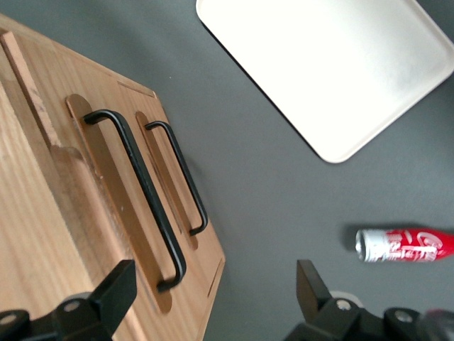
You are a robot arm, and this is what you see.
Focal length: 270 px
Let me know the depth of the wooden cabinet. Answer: 0.196 metres
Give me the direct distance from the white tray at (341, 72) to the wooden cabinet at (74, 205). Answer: 0.443 metres
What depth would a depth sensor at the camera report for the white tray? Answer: 0.459 metres
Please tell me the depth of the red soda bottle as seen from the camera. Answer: 0.440 metres
